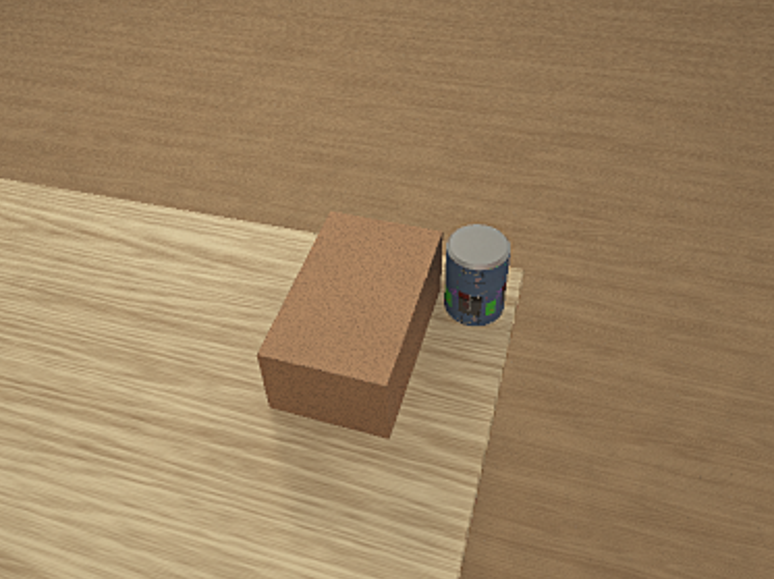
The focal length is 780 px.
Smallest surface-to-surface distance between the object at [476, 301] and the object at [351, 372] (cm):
1.0 cm
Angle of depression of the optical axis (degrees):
48°
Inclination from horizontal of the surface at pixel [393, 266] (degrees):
0°
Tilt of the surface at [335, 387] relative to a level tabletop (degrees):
90°
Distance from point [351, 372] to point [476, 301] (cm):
20.2 cm
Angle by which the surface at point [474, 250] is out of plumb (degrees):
90°
